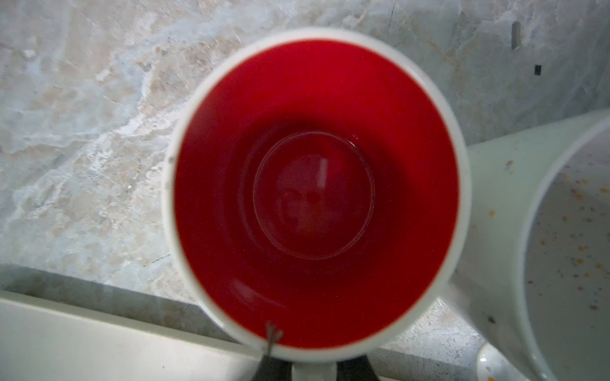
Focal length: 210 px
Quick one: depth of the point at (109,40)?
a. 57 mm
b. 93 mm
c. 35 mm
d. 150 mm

d. 150 mm

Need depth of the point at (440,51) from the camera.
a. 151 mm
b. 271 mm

a. 151 mm

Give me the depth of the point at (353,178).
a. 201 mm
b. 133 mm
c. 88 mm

b. 133 mm

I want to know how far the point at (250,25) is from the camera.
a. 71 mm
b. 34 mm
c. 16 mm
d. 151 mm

d. 151 mm

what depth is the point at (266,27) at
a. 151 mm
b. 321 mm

a. 151 mm

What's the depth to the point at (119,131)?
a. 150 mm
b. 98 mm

a. 150 mm

